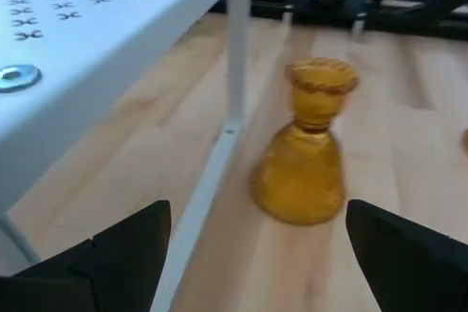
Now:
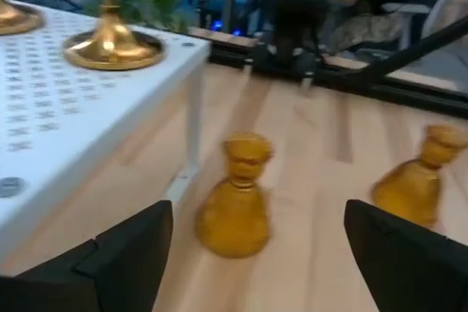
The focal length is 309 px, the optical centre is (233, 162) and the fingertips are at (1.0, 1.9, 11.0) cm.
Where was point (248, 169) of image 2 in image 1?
[322, 104]
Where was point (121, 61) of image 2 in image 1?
out of view
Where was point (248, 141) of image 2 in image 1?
[321, 66]
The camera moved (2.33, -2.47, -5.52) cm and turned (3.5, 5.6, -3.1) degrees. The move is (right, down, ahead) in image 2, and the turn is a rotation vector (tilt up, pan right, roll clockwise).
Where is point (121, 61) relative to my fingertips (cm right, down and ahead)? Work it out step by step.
In image 1: out of view, so can't triangulate
Estimated depth ≈ 19.9 cm
Right of the camera = (x − centre x) × depth ÷ focal length = (121 − 233) × 19.9 ÷ 309 = -7.2 cm
Down from the camera = (y − centre y) × depth ÷ focal length = (61 − 162) × 19.9 ÷ 309 = -6.5 cm
Offset = (right, down, depth) − fingertips = (-7.2, -6.5, 19.9) − (1.0, 1.9, 11.0) = (-8.2, -8.4, 8.9) cm
Between the fingers? no
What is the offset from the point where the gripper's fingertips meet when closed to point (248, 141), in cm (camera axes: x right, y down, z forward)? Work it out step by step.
In image 1: (321, 66)
Lens distortion: small
With the camera's turn undone = (321, 66) rotated by (-3.5, -5.6, 3.1) degrees = (292, 92)
Parallax in y = 92 − 141 = -49 px
Pixels from centre = 92 − 162 = -70 px
Depth = (focal length × move down − pixels from centre × move ahead) ÷ parallax = (309 × (-2.47) − (-70) × (-5.52)) ÷ (-49) = (-763.23 − 386.4) ÷ (-49) = -1149.63 ÷ (-49) = 23.5 cm
Right of the camera = (x − centre x) × depth ÷ focal length = (248 − 233) × 23.5 ÷ 309 = 1.1 cm
Down from the camera = (y − centre y) × depth ÷ focal length = (141 − 162) × 23.5 ÷ 309 = -1.6 cm
Offset = (right, down, depth) − fingertips = (1.1, -1.6, 23.5) − (1.0, 1.9, 11.0) = (0.1, -3.5, 12.5) cm
Between the fingers? no
